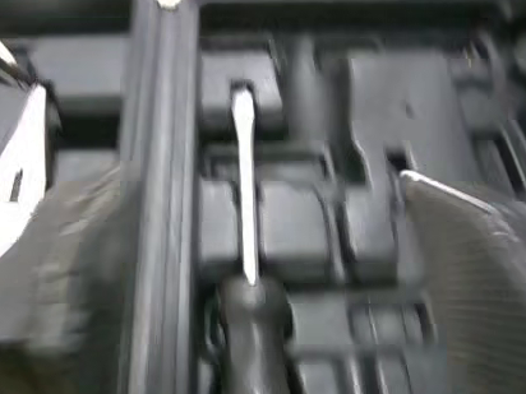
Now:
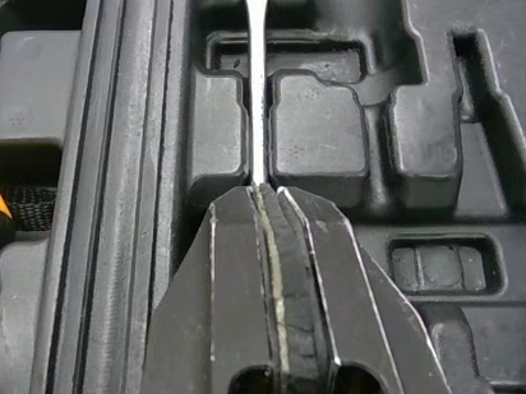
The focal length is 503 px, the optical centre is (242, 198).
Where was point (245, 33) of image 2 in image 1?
[235, 148]
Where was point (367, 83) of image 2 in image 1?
[328, 185]
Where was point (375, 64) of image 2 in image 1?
[334, 171]
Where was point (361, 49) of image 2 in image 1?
[323, 160]
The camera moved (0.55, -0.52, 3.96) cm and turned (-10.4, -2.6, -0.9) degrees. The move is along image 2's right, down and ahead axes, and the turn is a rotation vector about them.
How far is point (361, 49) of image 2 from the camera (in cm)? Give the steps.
Match in image 1: (323, 160)
Lens distortion: small
Without the rotation = (323, 160) rotated by (10.4, 2.6, 0.9) degrees = (351, 67)
Parallax in y = 67 − 49 = 18 px
Pixels from centre = 67 − 198 = -131 px
Depth = (focal length × move down − pixels from centre × move ahead) ÷ parallax = (503 × (-0.52) − (-131) × 3.96) ÷ 18 = (-261.56 − (-518.76)) ÷ 18 = 257.2 ÷ 18 = 14.3 cm
